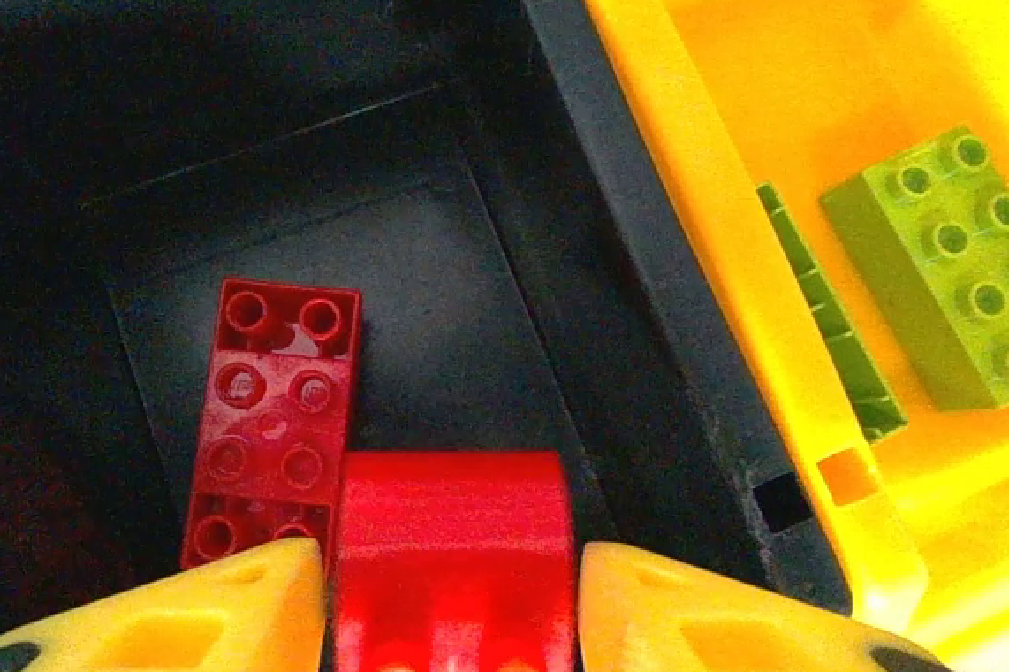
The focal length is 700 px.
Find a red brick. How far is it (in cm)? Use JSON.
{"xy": [455, 511], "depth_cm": 8.3}
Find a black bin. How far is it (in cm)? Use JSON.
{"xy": [652, 370], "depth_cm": 11.0}
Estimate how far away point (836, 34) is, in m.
0.194
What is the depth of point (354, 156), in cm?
18.4
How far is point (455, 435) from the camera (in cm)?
17.2
